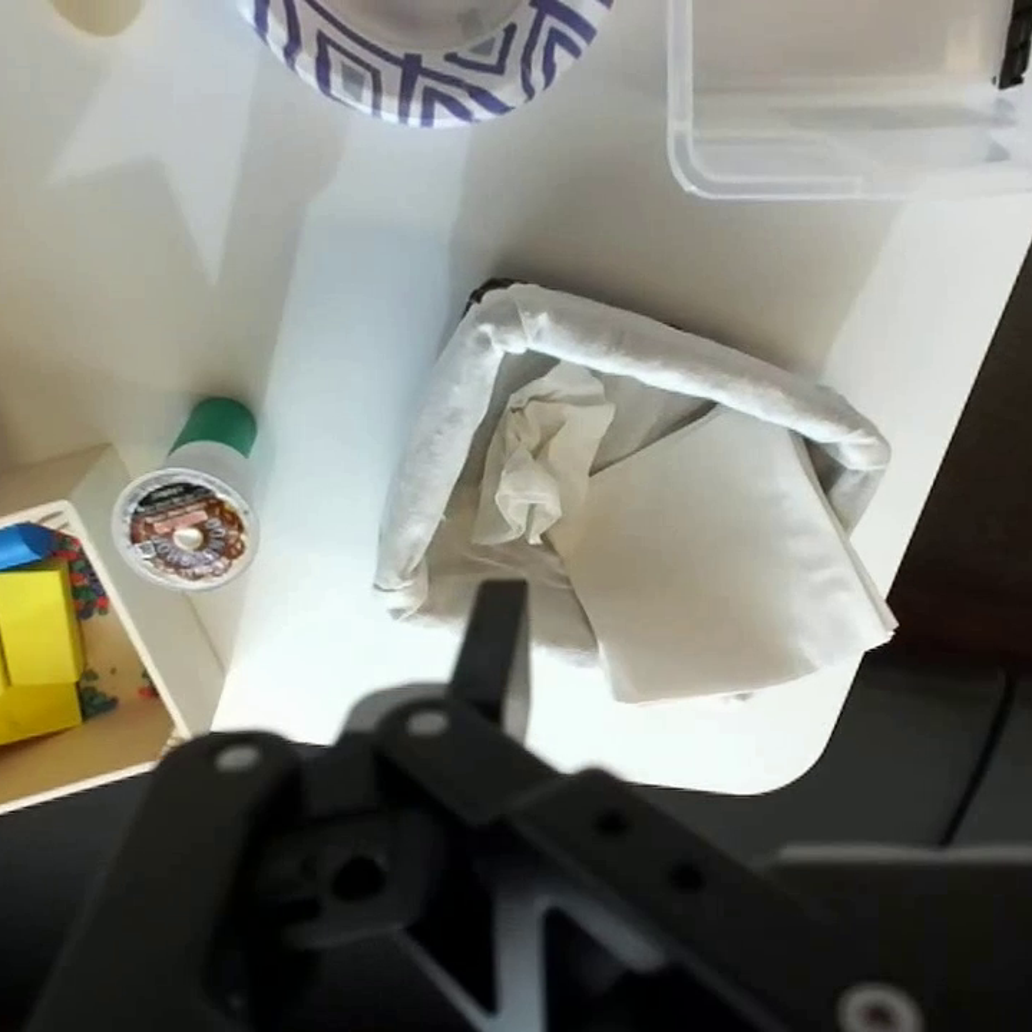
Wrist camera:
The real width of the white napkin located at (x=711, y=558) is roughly 115 mm.
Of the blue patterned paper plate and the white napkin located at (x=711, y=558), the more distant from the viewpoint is the white napkin.
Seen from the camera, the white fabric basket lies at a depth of 451 mm.
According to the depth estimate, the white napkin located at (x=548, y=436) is 469 mm from the camera.
